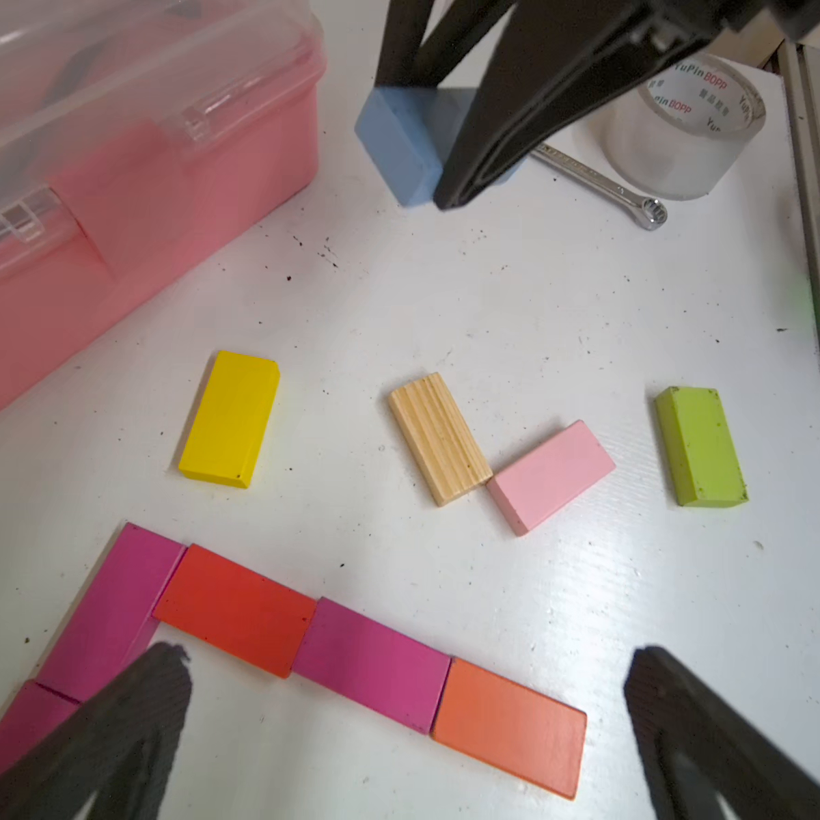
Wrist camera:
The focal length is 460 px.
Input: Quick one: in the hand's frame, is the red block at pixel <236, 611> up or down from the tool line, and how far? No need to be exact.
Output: Down 7 centimetres.
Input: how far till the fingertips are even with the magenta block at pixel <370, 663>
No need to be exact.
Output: 6 centimetres.
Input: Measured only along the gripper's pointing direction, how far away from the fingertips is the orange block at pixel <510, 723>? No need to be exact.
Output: 5 centimetres.
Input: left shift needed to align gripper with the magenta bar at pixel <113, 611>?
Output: Yes.
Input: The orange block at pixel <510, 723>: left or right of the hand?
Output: Right.
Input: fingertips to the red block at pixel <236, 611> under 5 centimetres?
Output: No.
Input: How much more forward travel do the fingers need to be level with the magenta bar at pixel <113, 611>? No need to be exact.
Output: 7 centimetres.
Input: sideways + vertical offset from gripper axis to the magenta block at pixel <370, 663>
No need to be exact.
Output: Left 2 centimetres; down 8 centimetres.
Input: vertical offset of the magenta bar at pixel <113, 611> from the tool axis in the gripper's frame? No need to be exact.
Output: Down 6 centimetres.
